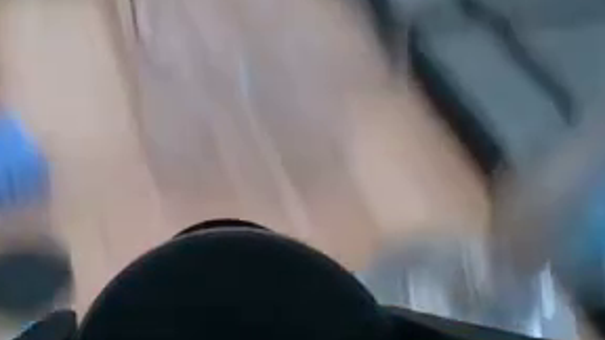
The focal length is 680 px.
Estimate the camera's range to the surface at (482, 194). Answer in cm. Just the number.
53.4
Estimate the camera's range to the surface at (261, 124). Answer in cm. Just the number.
53.4
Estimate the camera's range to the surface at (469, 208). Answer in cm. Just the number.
52.1
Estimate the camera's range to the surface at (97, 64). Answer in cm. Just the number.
54.0
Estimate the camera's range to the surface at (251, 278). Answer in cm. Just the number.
9.2
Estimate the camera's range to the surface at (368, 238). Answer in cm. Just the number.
47.8
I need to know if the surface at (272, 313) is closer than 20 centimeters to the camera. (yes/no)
yes
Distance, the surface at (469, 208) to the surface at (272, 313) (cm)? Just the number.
44.6
